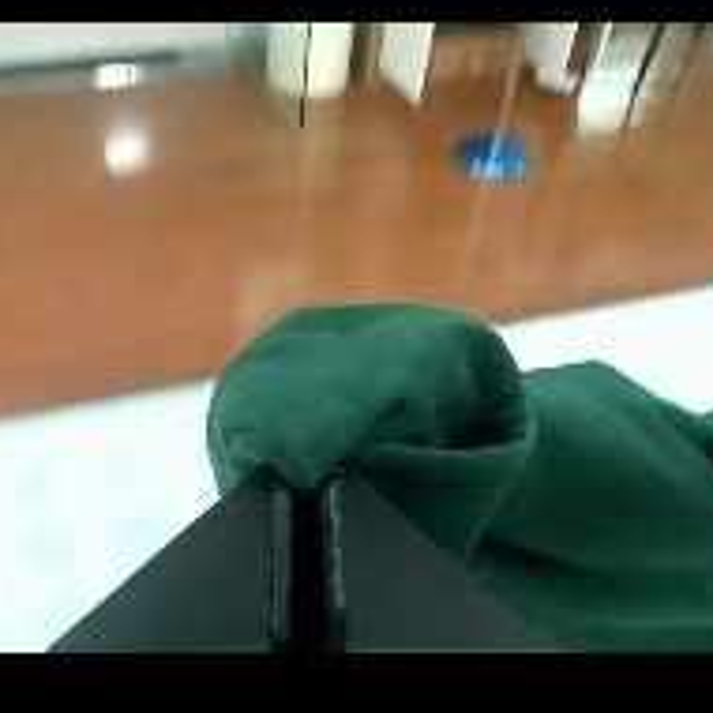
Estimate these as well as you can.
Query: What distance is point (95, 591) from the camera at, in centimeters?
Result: 74.3 centimeters
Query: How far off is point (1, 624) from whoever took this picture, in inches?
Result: 27.9 inches
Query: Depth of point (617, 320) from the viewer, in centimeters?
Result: 108.6 centimeters
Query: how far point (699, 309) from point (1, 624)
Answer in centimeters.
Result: 85.8 centimeters
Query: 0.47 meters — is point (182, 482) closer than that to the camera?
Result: no
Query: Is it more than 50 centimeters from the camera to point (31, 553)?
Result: yes
